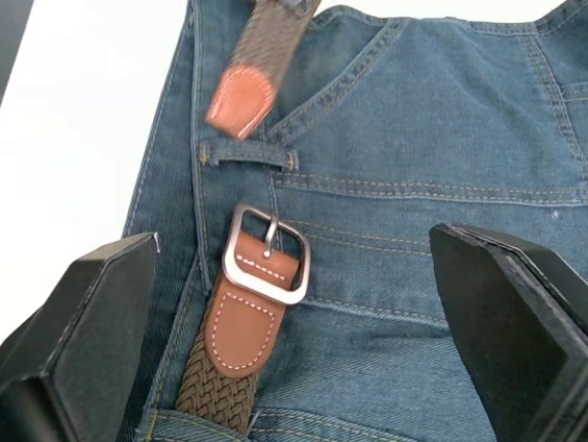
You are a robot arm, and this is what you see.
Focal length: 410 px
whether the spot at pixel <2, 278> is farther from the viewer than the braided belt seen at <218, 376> Yes.
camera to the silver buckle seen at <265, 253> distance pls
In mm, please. Approximately 187mm.
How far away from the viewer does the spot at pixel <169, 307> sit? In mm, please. Depth: 181mm.
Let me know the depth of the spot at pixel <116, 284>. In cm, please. 7.6cm from the camera.
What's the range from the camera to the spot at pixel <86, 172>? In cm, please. It's roughly 21.5cm from the lens.
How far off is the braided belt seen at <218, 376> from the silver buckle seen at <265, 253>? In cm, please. Just about 5.5cm.
